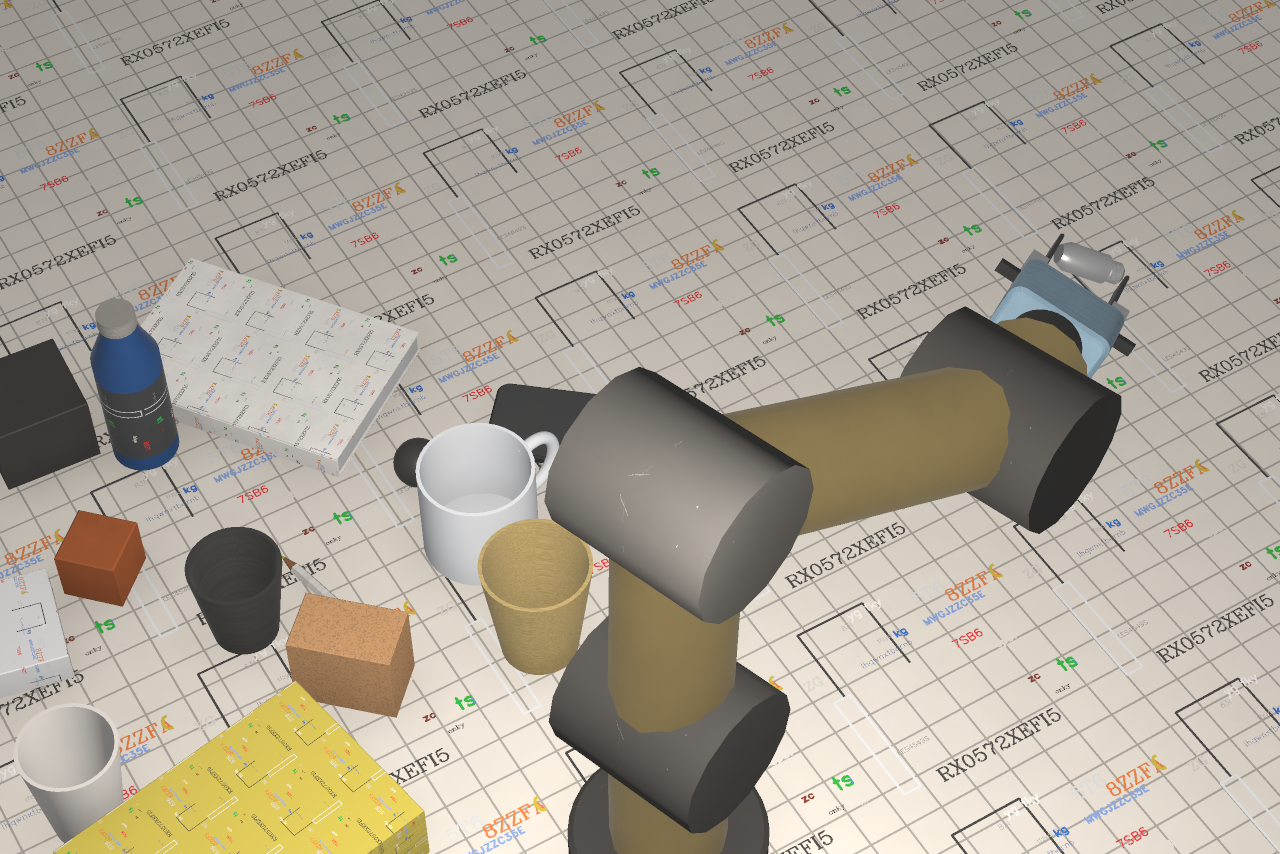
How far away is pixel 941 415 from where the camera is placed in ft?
5.36

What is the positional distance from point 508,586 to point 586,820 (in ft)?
0.68

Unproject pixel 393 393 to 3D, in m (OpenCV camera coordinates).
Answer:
(-0.203, -0.028, 2.123)

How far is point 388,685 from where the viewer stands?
6.198 feet

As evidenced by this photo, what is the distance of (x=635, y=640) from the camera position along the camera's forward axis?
62.65 inches

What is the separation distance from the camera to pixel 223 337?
213.4cm

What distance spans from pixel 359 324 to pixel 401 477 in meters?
0.17

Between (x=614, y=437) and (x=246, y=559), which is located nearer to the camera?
(x=614, y=437)

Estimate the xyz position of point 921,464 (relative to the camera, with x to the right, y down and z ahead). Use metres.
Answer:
(0.176, 0.023, 1.616)

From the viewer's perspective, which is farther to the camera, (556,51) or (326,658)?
(556,51)

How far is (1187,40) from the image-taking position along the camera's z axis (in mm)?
2393

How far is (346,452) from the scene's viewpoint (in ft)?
6.80

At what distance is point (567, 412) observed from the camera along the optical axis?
2.10 metres

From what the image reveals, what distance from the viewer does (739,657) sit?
195.6 centimetres

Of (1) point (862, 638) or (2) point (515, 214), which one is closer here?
(1) point (862, 638)

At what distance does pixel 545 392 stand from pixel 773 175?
32.3 cm

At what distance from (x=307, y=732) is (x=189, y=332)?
0.44 meters
